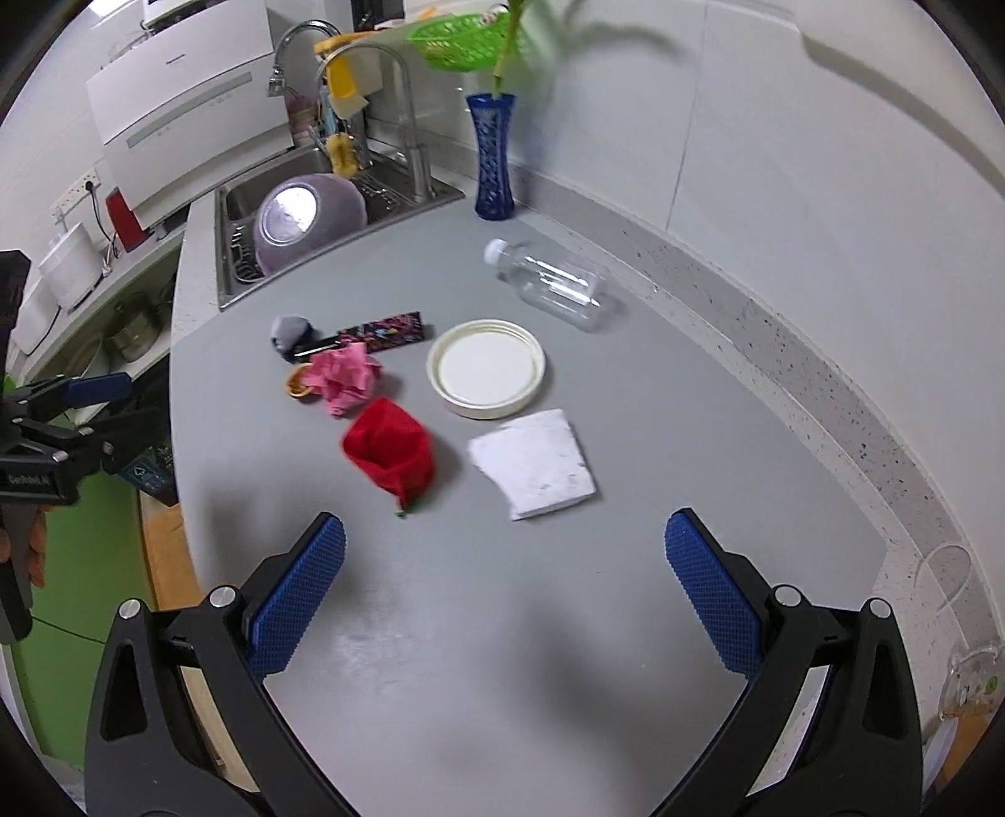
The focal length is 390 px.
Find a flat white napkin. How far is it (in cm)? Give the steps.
Position in the image: (534, 464)
Endpoints: (511, 420), (550, 512)
Apparent size = sqrt((550 - 511)^2 + (512 - 420)^2) = 100 px
Real size: about 7.0 cm
Distance = focal length * real size / apparent size = 390 * 7.0 / 100 = 27.3 cm
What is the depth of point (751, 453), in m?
0.277
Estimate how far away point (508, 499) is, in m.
0.264
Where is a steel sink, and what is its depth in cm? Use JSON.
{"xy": [239, 201], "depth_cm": 78.6}
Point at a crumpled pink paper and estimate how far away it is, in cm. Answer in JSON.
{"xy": [345, 375], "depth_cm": 28.3}
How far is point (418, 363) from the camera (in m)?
0.337
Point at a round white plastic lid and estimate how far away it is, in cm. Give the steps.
Position in the image: (485, 366)
Endpoints: (426, 370), (546, 370)
Apparent size = 546 - 426 = 120 px
Real size: about 9.7 cm
Distance = focal length * real size / apparent size = 390 * 9.7 / 120 = 31.5 cm
